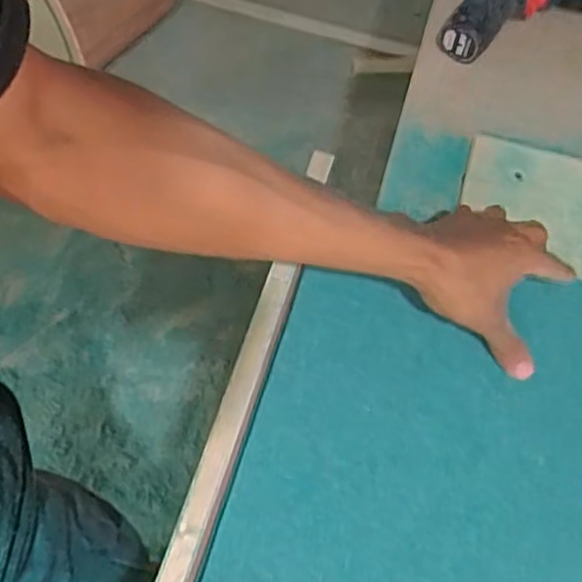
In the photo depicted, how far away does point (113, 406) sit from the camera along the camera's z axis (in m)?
1.347

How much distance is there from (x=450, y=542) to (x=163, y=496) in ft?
2.892

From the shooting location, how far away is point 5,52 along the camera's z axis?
0.907 feet

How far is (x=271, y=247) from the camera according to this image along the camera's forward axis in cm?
40.7

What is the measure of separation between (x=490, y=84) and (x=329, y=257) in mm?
370

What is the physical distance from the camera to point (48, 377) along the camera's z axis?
1355 millimetres

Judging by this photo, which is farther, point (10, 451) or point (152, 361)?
point (152, 361)

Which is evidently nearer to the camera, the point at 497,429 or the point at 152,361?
the point at 497,429

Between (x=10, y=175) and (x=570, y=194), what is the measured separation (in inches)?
19.30

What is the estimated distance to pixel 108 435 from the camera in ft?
4.315

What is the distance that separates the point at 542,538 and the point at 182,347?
1018 mm

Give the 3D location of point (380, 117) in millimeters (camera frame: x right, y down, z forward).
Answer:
(218, -424, 1656)

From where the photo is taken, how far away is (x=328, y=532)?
456 millimetres

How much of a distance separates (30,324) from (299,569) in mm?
1124

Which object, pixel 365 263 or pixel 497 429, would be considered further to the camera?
pixel 497 429

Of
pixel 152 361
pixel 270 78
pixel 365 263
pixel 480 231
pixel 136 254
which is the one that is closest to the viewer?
pixel 365 263

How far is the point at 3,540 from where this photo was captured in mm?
451

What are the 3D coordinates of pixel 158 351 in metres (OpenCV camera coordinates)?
(-0.271, 0.122, 1.398)

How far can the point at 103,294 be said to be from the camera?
4.803ft

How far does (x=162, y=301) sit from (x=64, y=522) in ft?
2.936

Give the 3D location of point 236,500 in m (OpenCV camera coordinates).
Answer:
(-0.036, 0.140, 0.462)

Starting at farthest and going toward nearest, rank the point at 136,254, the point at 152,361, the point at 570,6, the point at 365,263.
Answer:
the point at 136,254, the point at 152,361, the point at 570,6, the point at 365,263

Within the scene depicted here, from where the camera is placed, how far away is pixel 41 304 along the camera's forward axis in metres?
1.446
